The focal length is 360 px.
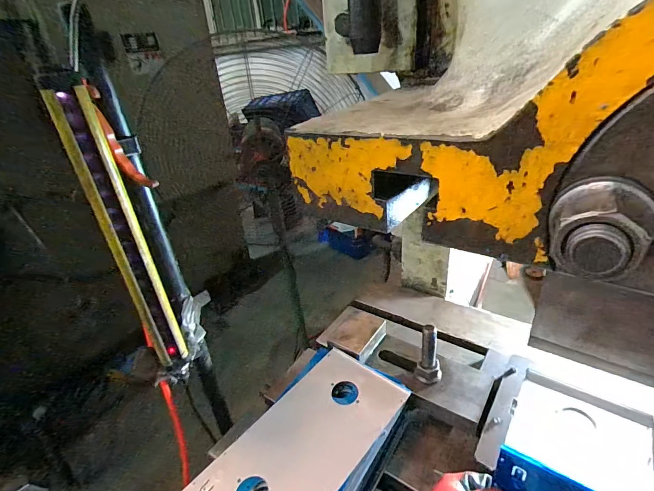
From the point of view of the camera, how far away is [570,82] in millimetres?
144

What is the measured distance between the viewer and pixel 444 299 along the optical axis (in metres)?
0.792

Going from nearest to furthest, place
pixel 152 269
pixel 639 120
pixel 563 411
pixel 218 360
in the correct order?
pixel 639 120, pixel 152 269, pixel 563 411, pixel 218 360

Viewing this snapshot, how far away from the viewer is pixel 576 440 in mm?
445

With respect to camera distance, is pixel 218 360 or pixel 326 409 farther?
pixel 218 360

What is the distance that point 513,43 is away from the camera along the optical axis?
0.632ft

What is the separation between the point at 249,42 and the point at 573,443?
117.5 centimetres

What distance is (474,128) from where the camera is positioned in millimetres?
180

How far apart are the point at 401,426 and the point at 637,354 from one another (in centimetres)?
31.4

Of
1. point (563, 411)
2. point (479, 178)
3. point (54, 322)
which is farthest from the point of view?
point (563, 411)

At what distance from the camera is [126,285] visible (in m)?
0.400

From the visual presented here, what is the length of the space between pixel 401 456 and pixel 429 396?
0.302 ft

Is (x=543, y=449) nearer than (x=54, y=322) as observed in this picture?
No

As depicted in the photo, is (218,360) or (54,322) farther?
(218,360)

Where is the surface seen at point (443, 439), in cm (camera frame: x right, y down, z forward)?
(16.4, 27.2, 50.1)

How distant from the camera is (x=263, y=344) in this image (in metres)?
0.728

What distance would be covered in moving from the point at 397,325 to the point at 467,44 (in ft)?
1.935

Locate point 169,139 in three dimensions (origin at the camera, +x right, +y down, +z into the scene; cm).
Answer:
(-23.6, -15.8, 53.4)

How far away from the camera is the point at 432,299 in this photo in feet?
2.605

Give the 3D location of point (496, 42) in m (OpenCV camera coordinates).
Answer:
(0.095, -0.114, 0.201)

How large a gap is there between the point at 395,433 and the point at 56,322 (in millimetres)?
450

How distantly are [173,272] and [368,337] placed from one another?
32.5 centimetres

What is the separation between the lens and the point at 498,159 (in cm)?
17.2
